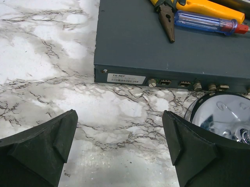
The distance from the fingertips to the screwdriver at <207, 22> is 19.8 cm.
